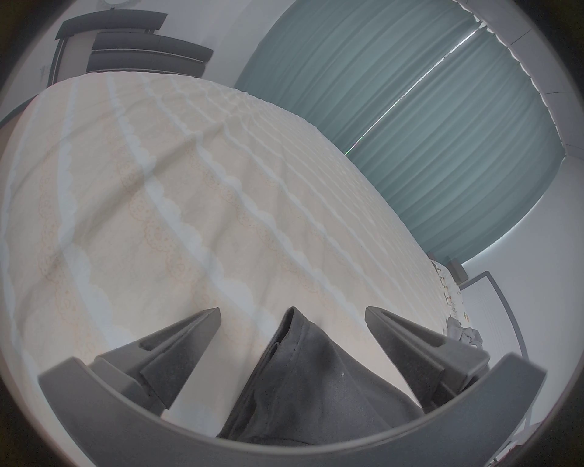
Check whether the point at (185, 278) lies at a greater depth than the point at (371, 105). Yes or no?
No.
Check whether the point at (154, 201) lies at a greater depth than the point at (227, 368). Yes or no?
Yes.
Check whether the point at (240, 270) lies at a greater depth than the point at (216, 344). Yes or no?
Yes.
Distance from the point at (362, 96) to the point at (185, 278), in centimetres?
Roughly 173.4 cm in a straight line.
Is the point at (362, 96) less than 180 cm from the camera? Yes or no?
Yes.
Please determine how far apart the point at (371, 105) and the point at (240, 270) are. Use centimetres.
Approximately 167.9 cm.
